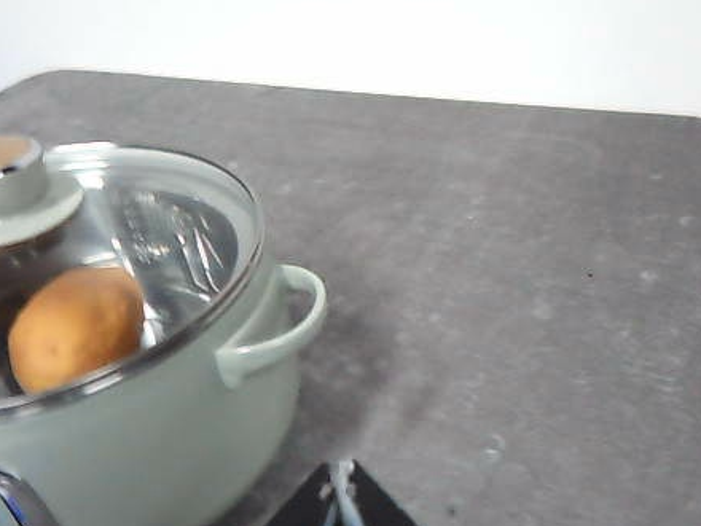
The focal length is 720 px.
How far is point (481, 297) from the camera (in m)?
0.525
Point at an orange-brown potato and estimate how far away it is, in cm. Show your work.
Pixel: (80, 324)
Opposite edges: (10, 353), (141, 292)
Apparent size = √((141 − 10)² + (353 − 292)²) = 145 px
Physical size ≈ 7.7 cm
Depth = focal length × physical size ÷ apparent size = 720 × 7.7 ÷ 145 = 38.2 cm
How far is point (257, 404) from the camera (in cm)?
36.1
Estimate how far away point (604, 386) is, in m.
0.445
